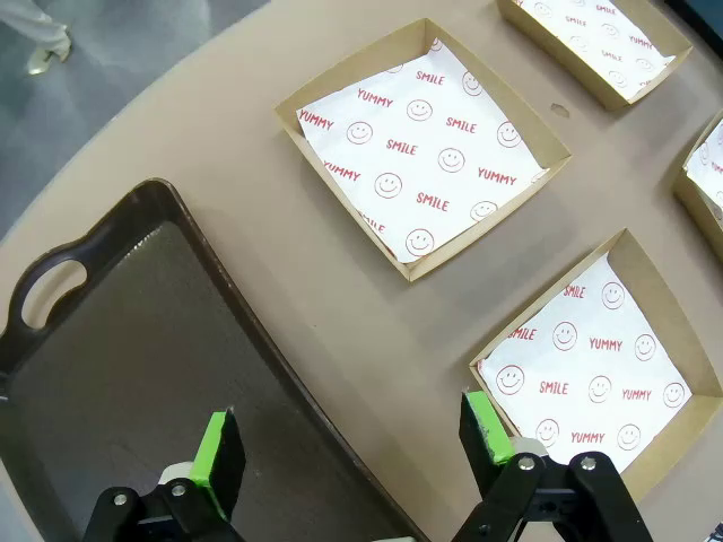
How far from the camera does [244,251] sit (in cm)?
26.7

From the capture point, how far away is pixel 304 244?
264mm

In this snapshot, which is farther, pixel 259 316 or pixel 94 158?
pixel 94 158

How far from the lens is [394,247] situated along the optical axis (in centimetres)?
25.3

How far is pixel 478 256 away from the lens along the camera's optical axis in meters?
0.25

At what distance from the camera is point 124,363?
254 mm

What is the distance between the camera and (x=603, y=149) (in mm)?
258

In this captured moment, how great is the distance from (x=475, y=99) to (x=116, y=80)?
4.146 feet

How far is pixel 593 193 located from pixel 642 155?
0.217ft

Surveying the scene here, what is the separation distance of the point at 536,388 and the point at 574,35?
29.5 cm

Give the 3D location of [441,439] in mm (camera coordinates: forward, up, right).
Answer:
(234, -98, 53)

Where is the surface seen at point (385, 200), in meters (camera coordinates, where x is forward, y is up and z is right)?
(0.258, 0.050, 0.020)

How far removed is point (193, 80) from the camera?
300 millimetres

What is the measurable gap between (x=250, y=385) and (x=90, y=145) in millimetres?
259

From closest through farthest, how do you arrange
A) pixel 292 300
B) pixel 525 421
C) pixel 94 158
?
pixel 525 421
pixel 292 300
pixel 94 158

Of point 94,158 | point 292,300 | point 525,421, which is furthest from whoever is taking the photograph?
point 94,158

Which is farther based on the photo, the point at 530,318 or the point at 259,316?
the point at 259,316

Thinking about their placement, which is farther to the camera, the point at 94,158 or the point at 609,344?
the point at 94,158

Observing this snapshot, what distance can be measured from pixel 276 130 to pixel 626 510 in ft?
0.96

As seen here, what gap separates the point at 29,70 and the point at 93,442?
1.62 meters

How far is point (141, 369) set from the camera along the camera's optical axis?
0.825 ft

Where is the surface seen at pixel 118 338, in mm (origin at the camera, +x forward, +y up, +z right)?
(258, -42, -169)

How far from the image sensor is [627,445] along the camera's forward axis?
8.45 inches
